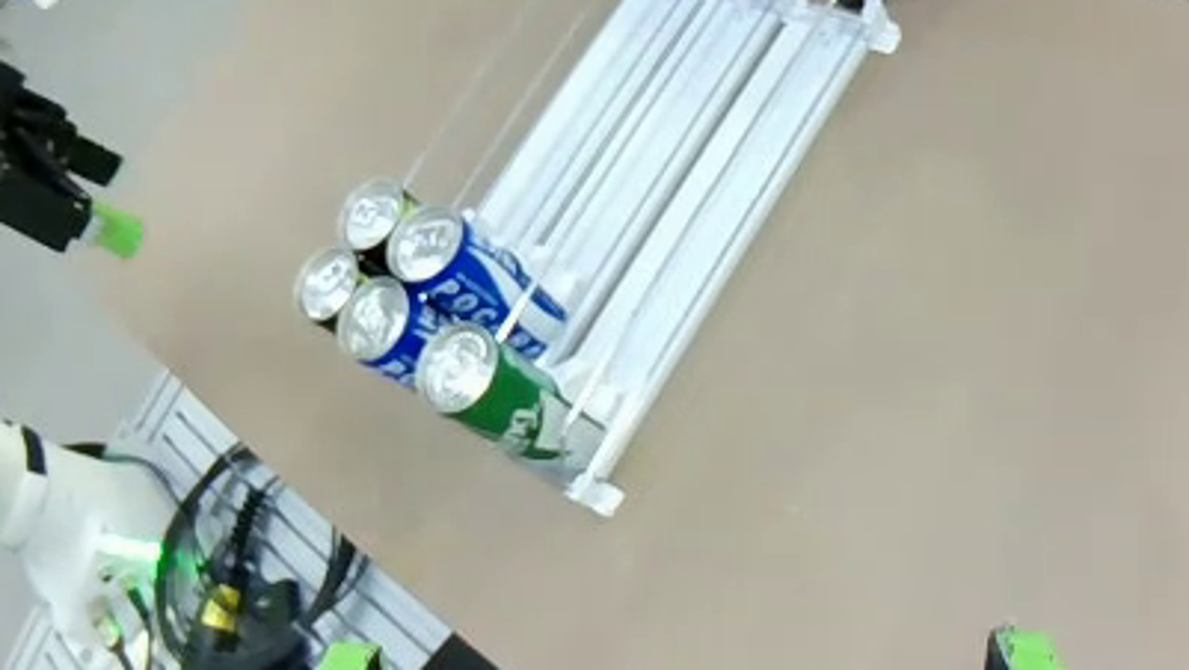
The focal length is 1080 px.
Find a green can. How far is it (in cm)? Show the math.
Position in the image: (469, 380)
Edge pixels: (484, 435), (535, 365)
Size in the image = sqrt((535 - 484)**2 + (435 - 365)**2) = 87 px
Actual size ~ 4.8 cm
Distance from the camera = focal length * actual size / size in the image = 1080 * 4.8 / 87 = 59.6 cm
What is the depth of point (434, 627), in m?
0.849
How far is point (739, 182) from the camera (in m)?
0.713
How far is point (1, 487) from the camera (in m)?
0.803
